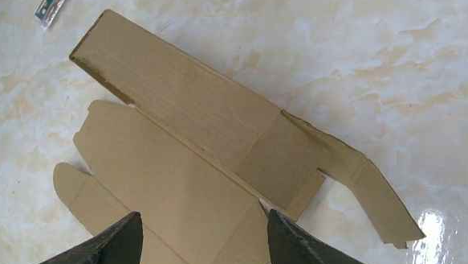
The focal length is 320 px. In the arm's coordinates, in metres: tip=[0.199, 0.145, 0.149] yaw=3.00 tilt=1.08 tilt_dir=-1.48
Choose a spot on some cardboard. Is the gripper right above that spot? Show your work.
Cardboard: at (203, 147)
Spot straight below the gripper: (270, 221)
Offset right in the picture ≈ -0.020 m
Offset up in the picture ≈ 0.045 m
Picture right, in the arm's axes = (cos(yaw), sin(yaw)) = (cos(3.00), sin(3.00)) = (-0.990, 0.141)
Picture up, in the arm's axes = (-sin(yaw), cos(yaw)) = (-0.141, -0.990)
Move = offset right · picture right + offset up · picture up = -0.020 · (-0.990, 0.141) + 0.045 · (-0.141, -0.990) = (0.013, -0.047) m
Goal = tip + move = (0.199, 0.145) + (0.013, -0.047) = (0.212, 0.098) m
Length of the move = √(0.013² + (-0.047)²) = 0.049 m
Lined up (within 0.02 m)? 0.049 ≥ 0.02, so no
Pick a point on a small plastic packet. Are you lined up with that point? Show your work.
Small plastic packet: at (55, 2)
Spot straight below the gripper: (270, 221)
Offset right in the picture ≈ -0.270 m
Offset up in the picture ≈ 0.281 m
Picture right, in the arm's axes = (cos(yaw), sin(yaw)) = (cos(3.00), sin(3.00)) = (-0.990, 0.141)
Picture up, in the arm's axes = (-sin(yaw), cos(yaw)) = (-0.141, -0.990)
Move = offset right · picture right + offset up · picture up = -0.270 · (-0.990, 0.141) + 0.281 · (-0.141, -0.990) = (0.228, -0.316) m
Goal = tip + move = (0.199, 0.145) + (0.228, -0.316) = (0.427, -0.171) m
Length of the move = √(0.228² + (-0.316)²) = 0.390 m
Lined up (within 0.02 m)? 0.390 ≥ 0.02, so no
